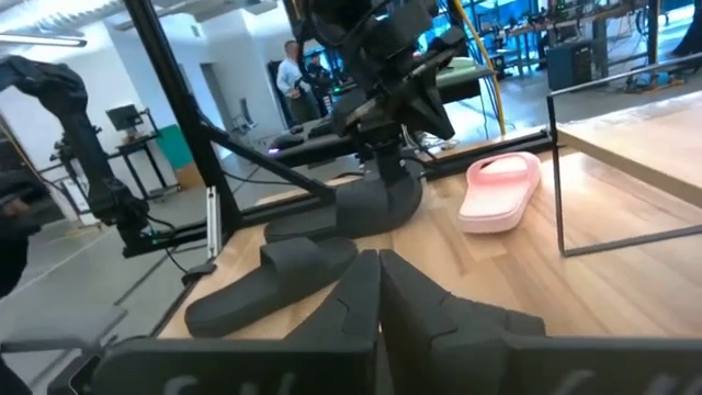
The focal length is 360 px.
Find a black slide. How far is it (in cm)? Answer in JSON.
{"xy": [303, 264], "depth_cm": 45.9}
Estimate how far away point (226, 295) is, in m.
0.47
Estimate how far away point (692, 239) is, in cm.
36.3
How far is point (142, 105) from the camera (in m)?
4.64
